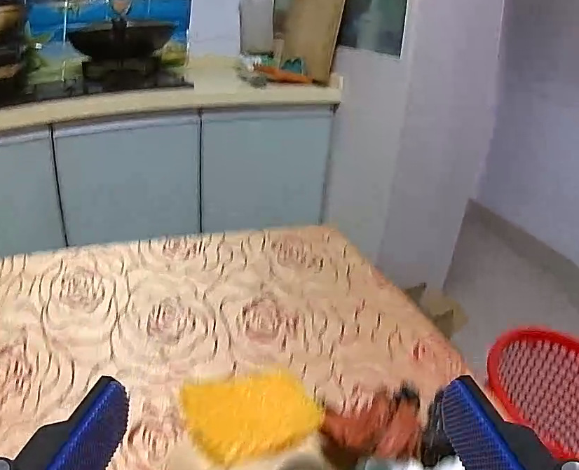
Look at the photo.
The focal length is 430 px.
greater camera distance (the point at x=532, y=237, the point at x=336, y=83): the point at x=532, y=237
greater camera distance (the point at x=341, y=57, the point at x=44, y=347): the point at x=341, y=57
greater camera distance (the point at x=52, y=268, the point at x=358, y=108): the point at x=358, y=108
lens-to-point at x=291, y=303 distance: 44.4 centimetres
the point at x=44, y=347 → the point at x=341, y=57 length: 103.4 centimetres
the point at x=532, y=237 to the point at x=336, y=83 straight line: 158.2 centimetres
